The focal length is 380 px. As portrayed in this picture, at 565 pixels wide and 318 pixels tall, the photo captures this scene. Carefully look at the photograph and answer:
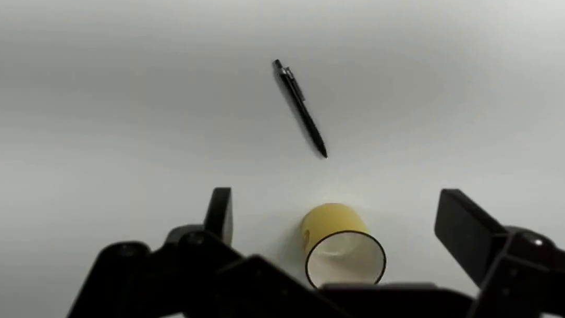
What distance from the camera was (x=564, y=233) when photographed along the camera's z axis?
567 millimetres

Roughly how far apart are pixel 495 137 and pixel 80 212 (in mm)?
552

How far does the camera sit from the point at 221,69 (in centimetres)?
44.8

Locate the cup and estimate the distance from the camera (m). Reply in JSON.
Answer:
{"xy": [333, 220], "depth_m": 0.463}

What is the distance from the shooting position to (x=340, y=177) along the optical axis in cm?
50.8

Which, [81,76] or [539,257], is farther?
[81,76]

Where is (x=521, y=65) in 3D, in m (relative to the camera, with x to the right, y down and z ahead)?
(0.288, -0.113, 0.476)

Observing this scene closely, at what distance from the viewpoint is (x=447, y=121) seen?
494 millimetres

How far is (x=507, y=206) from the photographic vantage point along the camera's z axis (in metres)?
0.544

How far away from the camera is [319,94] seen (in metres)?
0.468

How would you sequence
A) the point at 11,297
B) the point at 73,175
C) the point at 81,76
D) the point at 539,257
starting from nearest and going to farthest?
the point at 539,257 → the point at 81,76 → the point at 73,175 → the point at 11,297

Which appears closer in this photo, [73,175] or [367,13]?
[367,13]

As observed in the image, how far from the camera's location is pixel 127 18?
42.0 centimetres

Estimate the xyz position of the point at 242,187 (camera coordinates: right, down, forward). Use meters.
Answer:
(-0.053, 0.038, 0.503)

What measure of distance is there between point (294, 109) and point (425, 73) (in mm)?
164

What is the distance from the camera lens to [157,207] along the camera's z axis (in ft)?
1.651

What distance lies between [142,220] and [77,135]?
136mm

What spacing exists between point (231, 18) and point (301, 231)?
28.9cm
